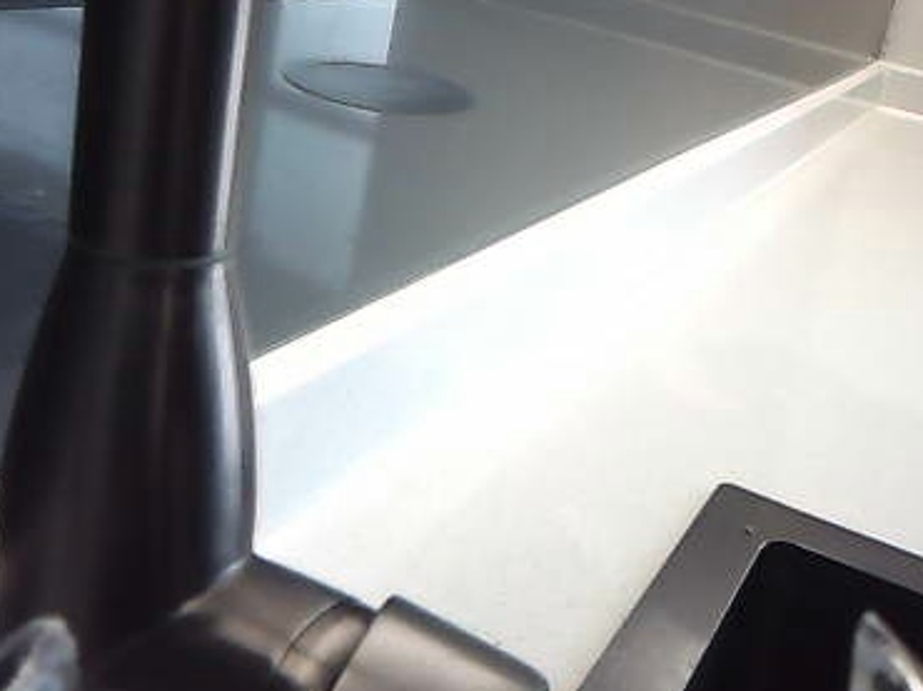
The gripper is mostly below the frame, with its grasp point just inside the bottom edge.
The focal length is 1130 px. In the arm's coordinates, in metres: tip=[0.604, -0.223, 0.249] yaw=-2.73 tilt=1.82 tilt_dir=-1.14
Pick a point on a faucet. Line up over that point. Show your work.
Faucet: pixel (238, 682)
Going straight down, the gripper lands: below the picture
Offset right in the picture ≈ -0.035 m
Offset up in the picture ≈ 0.061 m
Picture right, in the arm's axes = (cos(yaw), sin(yaw)) = (cos(-2.73), sin(-2.73)) = (-0.916, -0.400)
Picture up, in the arm's axes = (-sin(yaw), cos(yaw)) = (0.400, -0.916)
Move = offset right × picture right + offset up × picture up = -0.035 × (-0.916, -0.400) + 0.061 × (0.400, -0.916) = (0.056, -0.042) m
Target = tip + move = (0.604, -0.223) + (0.056, -0.042) = (0.660, -0.265) m
Length of the move = √(0.056² + (-0.042)²) = 0.070 m
Lined up before the move (within 0.02 m)? 0.070 ≥ 0.02, so no
